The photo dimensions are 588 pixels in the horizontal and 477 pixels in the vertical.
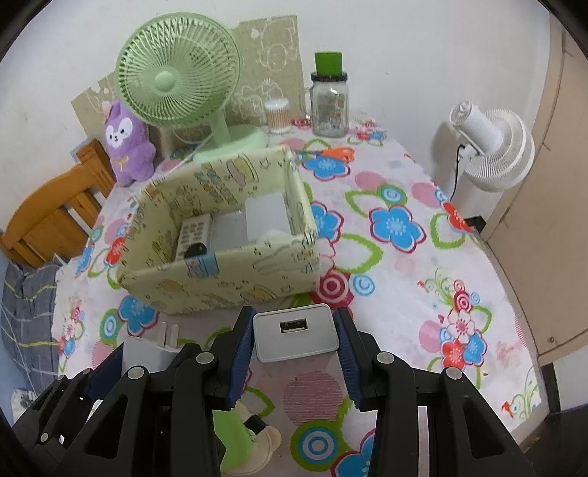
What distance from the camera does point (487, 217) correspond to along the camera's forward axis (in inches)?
42.01

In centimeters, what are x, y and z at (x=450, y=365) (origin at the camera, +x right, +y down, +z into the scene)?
(16.6, 13.1, 18.0)

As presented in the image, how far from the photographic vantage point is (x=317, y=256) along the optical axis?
20.6cm

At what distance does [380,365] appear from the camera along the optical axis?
2.72 inches

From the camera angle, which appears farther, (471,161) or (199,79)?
(471,161)

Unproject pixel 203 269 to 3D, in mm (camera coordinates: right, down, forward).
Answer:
(-74, 25, 180)

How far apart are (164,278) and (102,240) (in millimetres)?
338

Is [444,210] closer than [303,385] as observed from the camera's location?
No

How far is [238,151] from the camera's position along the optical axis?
436 millimetres

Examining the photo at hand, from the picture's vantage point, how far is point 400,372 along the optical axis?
0.064 metres

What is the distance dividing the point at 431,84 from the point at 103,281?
93.0 cm

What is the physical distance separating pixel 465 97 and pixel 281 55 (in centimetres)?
61.1

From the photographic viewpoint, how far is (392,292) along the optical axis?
9.62 inches

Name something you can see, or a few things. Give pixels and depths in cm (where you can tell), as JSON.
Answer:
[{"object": "floral tablecloth", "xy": [392, 298], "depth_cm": 24.0}, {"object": "white fan", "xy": [491, 146]}, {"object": "open yellow cartoon-print fabric box", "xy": [235, 275], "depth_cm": 19.8}, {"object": "remote control", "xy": [193, 235], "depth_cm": 29.2}, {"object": "smaller white USB charger", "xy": [296, 332], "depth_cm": 10.3}]

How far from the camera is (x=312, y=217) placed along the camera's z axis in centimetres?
19.6

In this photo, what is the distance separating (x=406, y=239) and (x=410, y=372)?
0.253 meters

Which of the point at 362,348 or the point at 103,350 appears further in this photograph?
the point at 103,350

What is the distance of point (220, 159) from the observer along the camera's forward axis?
272mm
